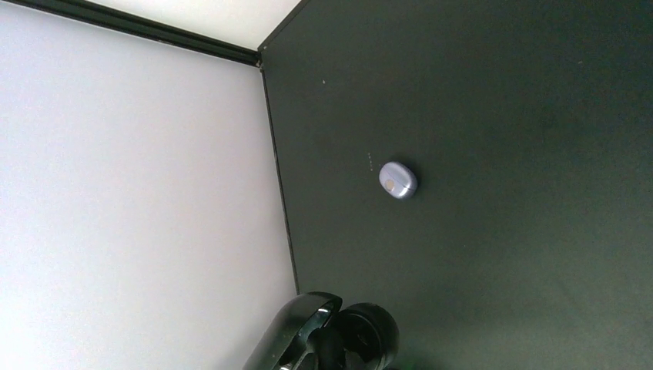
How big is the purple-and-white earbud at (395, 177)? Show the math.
Physical size ≈ 6.2 cm
Edges: (383, 165), (412, 194)
Size in pixels = √((412 - 383)² + (194 - 165)²) = 41 px
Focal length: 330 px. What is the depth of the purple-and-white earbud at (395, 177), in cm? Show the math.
Distance = focal length × physical size / size in pixels = 330 × 6.2 / 41 = 49.9 cm
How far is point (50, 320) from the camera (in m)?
0.489
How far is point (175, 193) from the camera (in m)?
0.651
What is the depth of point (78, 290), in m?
0.518
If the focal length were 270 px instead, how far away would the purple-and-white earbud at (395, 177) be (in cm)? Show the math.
Distance = focal length × physical size / size in pixels = 270 × 6.2 / 41 = 40.8 cm
